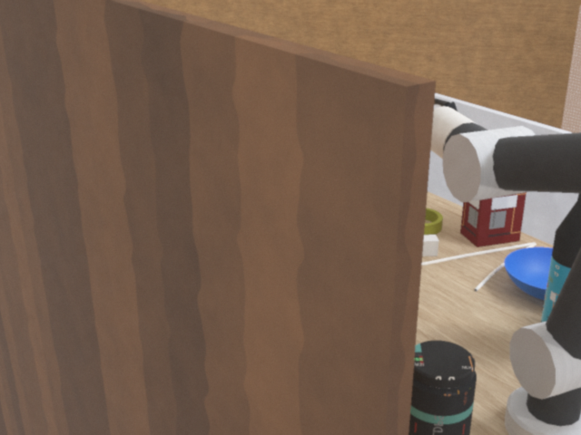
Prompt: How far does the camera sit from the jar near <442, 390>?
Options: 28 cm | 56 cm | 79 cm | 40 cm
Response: 79 cm

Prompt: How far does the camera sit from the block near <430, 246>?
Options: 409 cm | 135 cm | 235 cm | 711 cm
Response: 135 cm

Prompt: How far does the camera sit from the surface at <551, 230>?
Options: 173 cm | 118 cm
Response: 173 cm

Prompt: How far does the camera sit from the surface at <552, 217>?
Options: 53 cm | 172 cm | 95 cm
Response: 172 cm

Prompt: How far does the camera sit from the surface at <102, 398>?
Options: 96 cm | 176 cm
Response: 96 cm

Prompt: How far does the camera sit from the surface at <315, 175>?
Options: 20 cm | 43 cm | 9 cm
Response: 43 cm

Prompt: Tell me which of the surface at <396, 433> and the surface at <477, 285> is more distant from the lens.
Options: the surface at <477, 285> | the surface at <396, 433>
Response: the surface at <477, 285>

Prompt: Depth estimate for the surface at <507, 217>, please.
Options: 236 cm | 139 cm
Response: 139 cm

